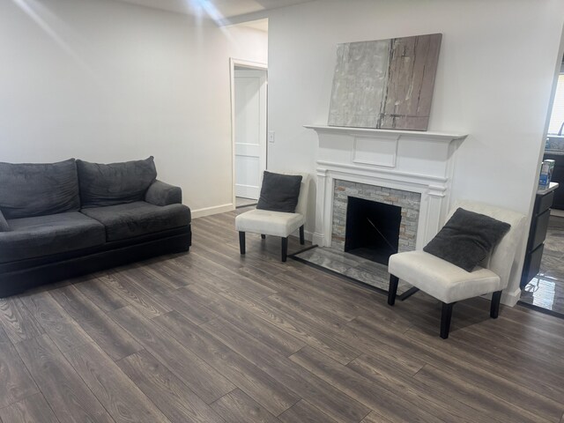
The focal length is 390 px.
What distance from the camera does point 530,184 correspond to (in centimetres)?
289

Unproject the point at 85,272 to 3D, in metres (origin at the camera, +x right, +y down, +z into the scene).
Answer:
(-1.77, 0.55, 3.49)

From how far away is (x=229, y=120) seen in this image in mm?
5500

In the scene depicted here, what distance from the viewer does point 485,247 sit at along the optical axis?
9.07 ft

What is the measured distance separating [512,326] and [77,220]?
3.70 metres

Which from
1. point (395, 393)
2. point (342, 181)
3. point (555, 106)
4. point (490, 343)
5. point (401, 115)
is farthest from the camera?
point (555, 106)

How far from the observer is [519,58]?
280 cm

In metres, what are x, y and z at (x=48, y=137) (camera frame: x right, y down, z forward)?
(-2.44, -0.78, 4.02)

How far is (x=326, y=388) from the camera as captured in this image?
2166mm

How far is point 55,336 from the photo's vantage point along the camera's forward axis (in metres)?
2.60

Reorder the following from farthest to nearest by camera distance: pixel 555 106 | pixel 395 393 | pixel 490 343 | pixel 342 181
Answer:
pixel 555 106
pixel 342 181
pixel 490 343
pixel 395 393

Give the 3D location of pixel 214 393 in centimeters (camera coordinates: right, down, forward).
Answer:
(-37, 99, 211)

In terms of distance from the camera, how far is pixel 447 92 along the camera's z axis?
320 cm

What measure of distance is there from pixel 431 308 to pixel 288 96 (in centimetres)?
273

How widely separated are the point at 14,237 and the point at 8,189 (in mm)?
797

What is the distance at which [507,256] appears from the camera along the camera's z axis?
9.09ft

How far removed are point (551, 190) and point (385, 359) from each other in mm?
2080

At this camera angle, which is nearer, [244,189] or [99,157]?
[99,157]

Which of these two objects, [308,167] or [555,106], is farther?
[555,106]

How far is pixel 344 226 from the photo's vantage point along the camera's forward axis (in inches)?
163

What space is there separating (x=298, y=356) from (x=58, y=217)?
8.85 ft

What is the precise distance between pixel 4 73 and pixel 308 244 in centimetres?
348
